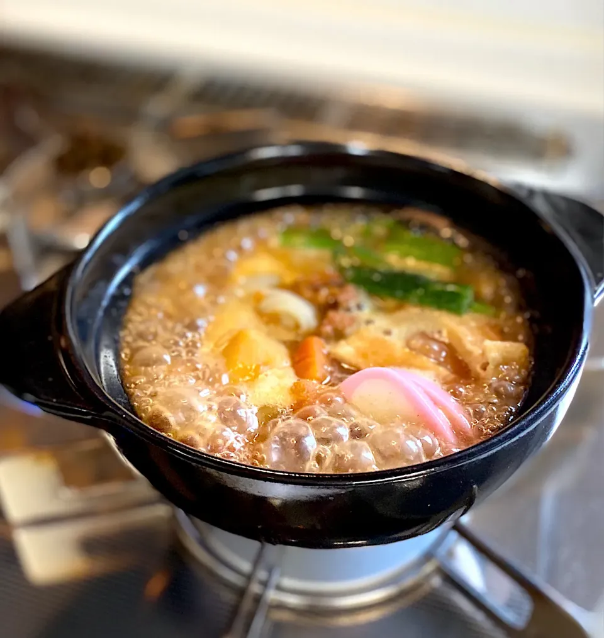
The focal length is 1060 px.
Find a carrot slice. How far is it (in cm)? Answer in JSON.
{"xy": [311, 359], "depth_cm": 39.3}
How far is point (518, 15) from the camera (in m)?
0.557
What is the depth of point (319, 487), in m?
0.318
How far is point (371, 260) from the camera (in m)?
0.449
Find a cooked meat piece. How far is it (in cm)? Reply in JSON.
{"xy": [338, 324], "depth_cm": 41.3}
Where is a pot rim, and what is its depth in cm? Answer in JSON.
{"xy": [316, 479], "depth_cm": 31.9}
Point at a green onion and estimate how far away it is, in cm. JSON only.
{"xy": [412, 289], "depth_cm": 42.7}
